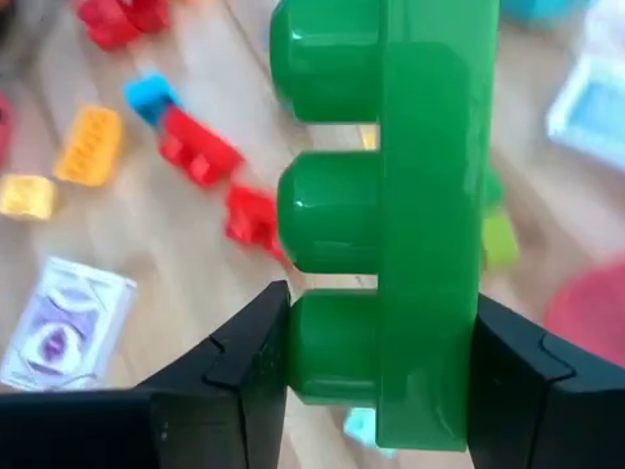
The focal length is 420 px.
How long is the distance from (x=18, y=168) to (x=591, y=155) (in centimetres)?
46.3

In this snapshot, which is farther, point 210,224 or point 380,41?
point 210,224

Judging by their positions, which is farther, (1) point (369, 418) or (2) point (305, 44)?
(1) point (369, 418)

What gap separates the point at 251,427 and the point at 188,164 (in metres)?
0.290

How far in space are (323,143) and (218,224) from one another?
0.341 ft

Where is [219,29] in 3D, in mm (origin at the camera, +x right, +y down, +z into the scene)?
(-85, -188, 390)

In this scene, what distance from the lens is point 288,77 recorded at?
0.244 feet

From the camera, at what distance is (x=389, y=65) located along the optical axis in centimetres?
7.0

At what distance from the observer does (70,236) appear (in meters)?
0.352

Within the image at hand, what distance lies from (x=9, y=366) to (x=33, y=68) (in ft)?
0.915

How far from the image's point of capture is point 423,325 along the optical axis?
8.0cm

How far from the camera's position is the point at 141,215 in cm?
34.6

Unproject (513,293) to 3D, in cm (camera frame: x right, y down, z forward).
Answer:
(13.5, 4.0, 27.8)

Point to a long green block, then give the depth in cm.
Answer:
(388, 214), 7.6 cm

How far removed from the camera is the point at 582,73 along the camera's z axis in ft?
0.965

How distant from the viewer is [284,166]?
1.106 ft

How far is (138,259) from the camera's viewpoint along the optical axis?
0.335m

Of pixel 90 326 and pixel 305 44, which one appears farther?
pixel 90 326
